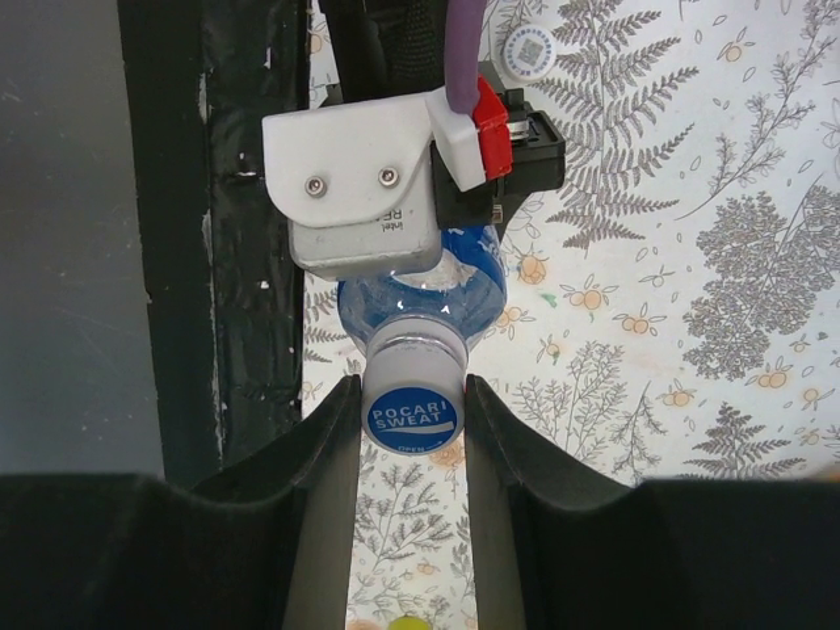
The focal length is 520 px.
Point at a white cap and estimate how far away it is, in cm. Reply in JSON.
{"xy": [412, 383], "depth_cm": 13.4}
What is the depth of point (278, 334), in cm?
38.7
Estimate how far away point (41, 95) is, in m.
0.352
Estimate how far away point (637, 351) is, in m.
0.344
